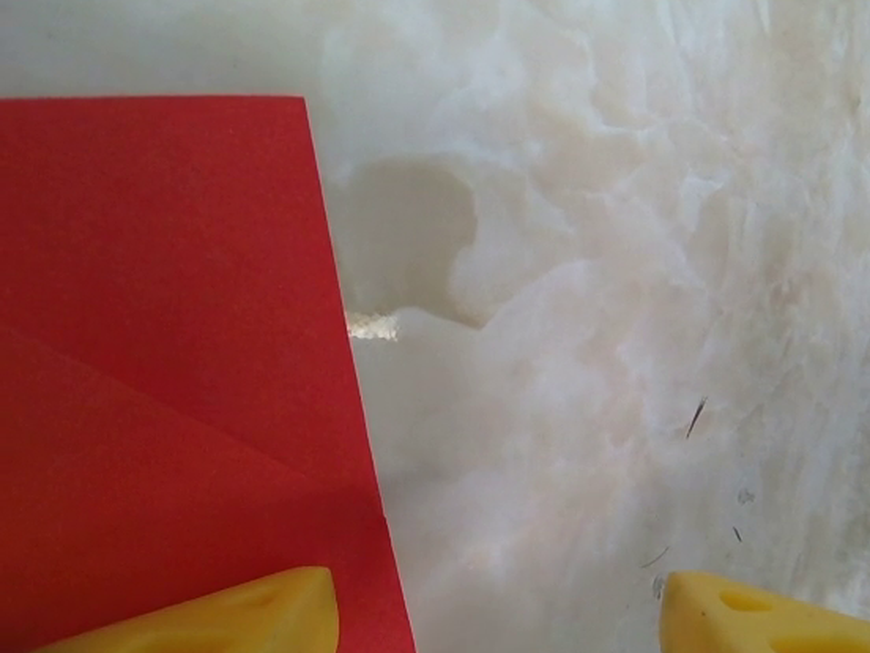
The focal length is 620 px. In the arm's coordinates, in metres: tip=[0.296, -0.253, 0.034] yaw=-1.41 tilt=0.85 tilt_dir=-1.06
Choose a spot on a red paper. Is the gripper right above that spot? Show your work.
Red paper: pixel (186, 455)
Going straight down, the gripper lands at: (409, 552)
Gap right in the picture ≈ -0.035 m
Gap up in the picture ≈ 0.027 m
Picture right, in the arm's axes = (cos(yaw), sin(yaw)) = (cos(-1.41), sin(-1.41)) = (0.160, -0.987)
Picture up, in the arm's axes = (-sin(yaw), cos(yaw)) = (0.987, 0.160)
Move = gap right * picture right + gap up * picture up = -0.035 * (0.160, -0.987) + 0.027 * (0.987, 0.160) = (0.021, 0.039) m
New position = tip + move = (0.296, -0.253) + (0.021, 0.039) = (0.317, -0.214) m
Distance to move = sqrt(0.021^2 + 0.039^2) = 0.044 m
Lined up (within 0.02 m)? 0.044 >= 0.02, so no
